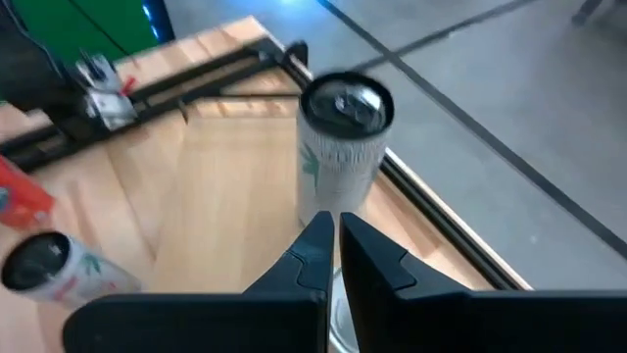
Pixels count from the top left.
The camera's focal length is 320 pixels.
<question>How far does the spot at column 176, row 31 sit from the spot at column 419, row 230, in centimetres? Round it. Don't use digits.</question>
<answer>Two hundred twenty-three centimetres.</answer>
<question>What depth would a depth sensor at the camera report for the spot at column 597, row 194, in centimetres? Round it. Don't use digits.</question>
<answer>One hundred forty-nine centimetres.</answer>
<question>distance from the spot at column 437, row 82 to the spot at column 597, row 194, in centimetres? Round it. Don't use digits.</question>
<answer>Ninety-seven centimetres.</answer>
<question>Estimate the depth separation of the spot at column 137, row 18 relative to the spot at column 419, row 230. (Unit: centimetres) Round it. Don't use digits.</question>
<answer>Eighty-five centimetres.</answer>
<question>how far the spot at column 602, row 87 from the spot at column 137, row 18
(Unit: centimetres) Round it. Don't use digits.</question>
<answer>Two hundred fifty-five centimetres.</answer>
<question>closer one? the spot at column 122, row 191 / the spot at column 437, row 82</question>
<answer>The spot at column 122, row 191.</answer>
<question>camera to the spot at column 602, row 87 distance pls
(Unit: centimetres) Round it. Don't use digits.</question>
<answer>One hundred ninety centimetres.</answer>
